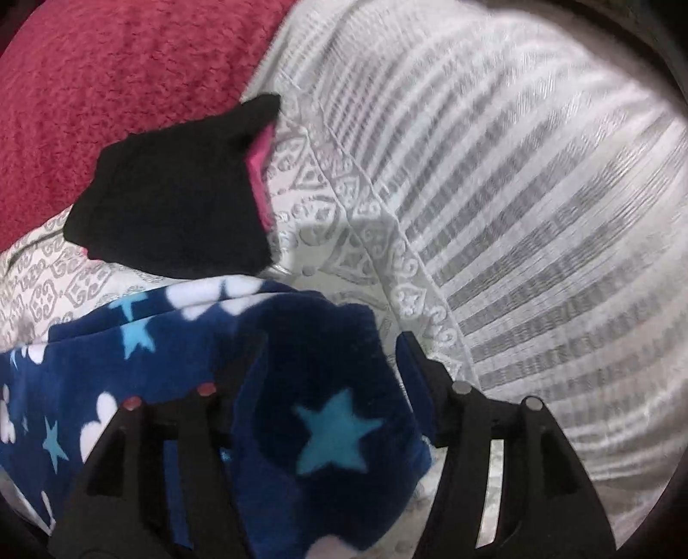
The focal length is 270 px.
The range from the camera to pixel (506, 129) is 0.109 metres.
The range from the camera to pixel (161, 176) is 0.224 metres.
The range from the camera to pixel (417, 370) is 0.090 metres.
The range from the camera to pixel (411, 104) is 0.159 metres.
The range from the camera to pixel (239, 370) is 0.084 metres.
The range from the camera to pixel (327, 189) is 0.274 metres.
